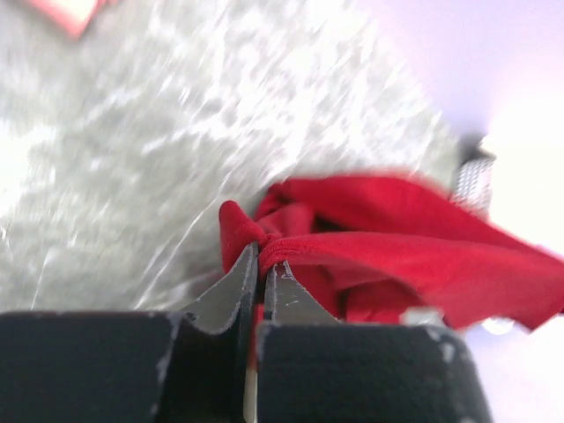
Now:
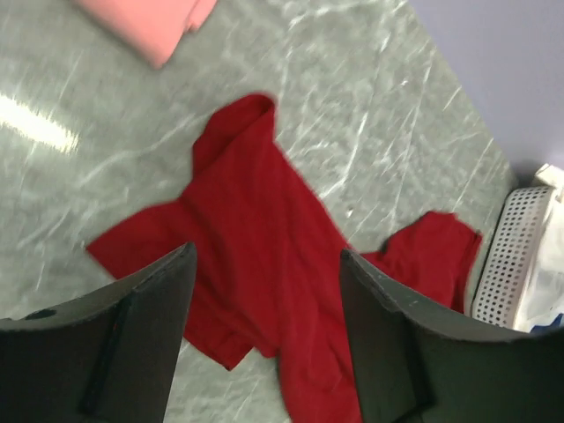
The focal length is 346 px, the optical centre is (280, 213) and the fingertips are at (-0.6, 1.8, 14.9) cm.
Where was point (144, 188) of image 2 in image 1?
[74, 168]
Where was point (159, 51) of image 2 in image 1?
[75, 18]
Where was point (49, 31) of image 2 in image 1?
out of view
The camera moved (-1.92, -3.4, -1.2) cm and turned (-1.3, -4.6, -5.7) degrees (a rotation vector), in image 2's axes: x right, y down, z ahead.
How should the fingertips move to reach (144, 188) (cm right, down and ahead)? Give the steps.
Match in image 1: (74, 168)
Lens distortion: small
Without the rotation = (74, 168) rotated by (1.3, 4.6, 5.7) degrees = (115, 144)
Parallax in y = 144 - 188 = -44 px
Pixels from centre = 144 - 213 = -69 px
Depth = (focal length * move down - pixels from centre * move ahead) / parallax = (346 * (-3.4) - (-69) * (-1.2)) / (-44) = (-1176.4 - 82.8) / (-44) = -1259.2 / (-44) = 28.6 cm
Right of the camera = (x - centre x) * depth / focal length = (144 - 280) * 28.6 / 346 = -11.2 cm
Down from the camera = (y - centre y) * depth / focal length = (188 - 213) * 28.6 / 346 = -2.1 cm
Offset = (right, down, depth) - fingertips = (-11.2, -2.1, 28.6) - (-0.6, 1.8, 14.9) = (-10.6, -3.9, 13.7) cm
Between the fingers? no
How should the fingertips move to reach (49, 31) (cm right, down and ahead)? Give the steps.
Match in image 1: out of view, so can't triangulate
Depth: about 23.5 cm
Right of the camera: about -15.9 cm
Down from the camera: about -12.6 cm
Offset = (right, down, depth) - fingertips = (-15.9, -12.6, 23.5) - (-0.6, 1.8, 14.9) = (-15.3, -14.4, 8.6) cm
Between the fingers? no
